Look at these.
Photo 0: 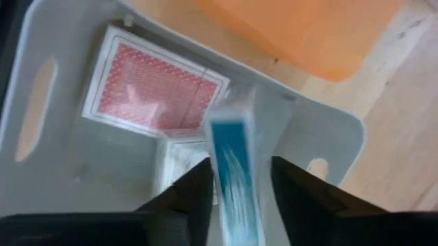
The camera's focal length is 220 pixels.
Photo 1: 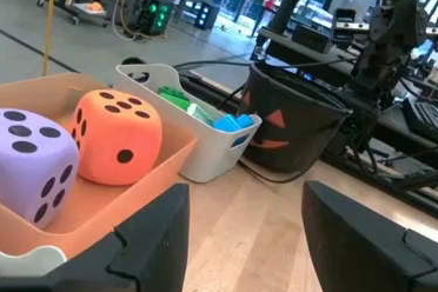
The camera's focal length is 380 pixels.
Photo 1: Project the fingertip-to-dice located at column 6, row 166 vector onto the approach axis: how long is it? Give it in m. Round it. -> Only counting the approach direction, the dice located at column 6, row 166 is forward of the fingertip plane by 0.14 meters.
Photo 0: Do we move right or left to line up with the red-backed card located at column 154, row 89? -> With the gripper as reference, the red-backed card located at column 154, row 89 sits to the left.
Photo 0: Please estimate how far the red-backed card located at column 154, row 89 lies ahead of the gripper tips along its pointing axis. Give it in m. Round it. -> The along-axis distance from the fingertips to the red-backed card located at column 154, row 89 works out to 0.06 meters.
